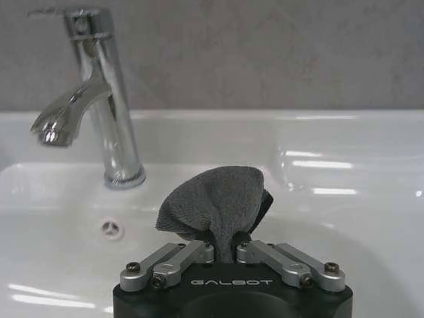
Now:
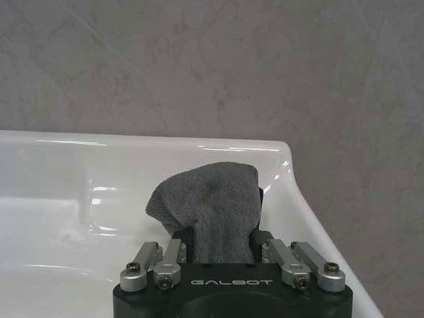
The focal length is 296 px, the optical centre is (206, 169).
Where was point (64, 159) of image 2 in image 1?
[256, 132]
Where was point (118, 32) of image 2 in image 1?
[313, 20]
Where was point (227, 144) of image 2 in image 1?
[399, 114]
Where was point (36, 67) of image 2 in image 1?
[240, 55]
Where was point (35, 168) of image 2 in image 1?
[232, 140]
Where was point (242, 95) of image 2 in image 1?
[418, 67]
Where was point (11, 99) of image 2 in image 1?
[215, 84]
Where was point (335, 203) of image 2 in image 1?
out of view
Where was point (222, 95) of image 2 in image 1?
[399, 68]
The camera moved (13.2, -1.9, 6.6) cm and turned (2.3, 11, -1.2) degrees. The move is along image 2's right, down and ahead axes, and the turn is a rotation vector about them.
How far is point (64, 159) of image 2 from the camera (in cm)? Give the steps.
Match in image 1: (256, 132)
Lens distortion: small
With the camera's turn undone = (256, 132) rotated by (-2.3, -11, 1.2) degrees = (199, 145)
Disparity in x = 199 - 64 = 135 px
Pixels from centre = 199 - 206 = -7 px
Depth = (focal length * move right - pixels from centre * move ahead) / disparity = (296 * 13.2 - (-7) * 6.6) / 135 = (3907.2 - (-46.2)) / 135 = 3953.4 / 135 = 29.3 cm
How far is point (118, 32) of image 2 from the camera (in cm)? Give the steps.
Match in image 1: (313, 20)
Lens distortion: small
With the camera's turn undone = (313, 20) rotated by (-2.3, -11, 1.2) degrees = (254, 43)
Disparity in x = 254 - 118 = 136 px
Pixels from centre = 254 - 206 = 48 px
Depth = (focal length * move right - pixels from centre * move ahead) / disparity = (296 * 13.2 - 48 * 6.6) / 136 = (3907.2 - 316.8) / 136 = 3590.4 / 136 = 26.4 cm
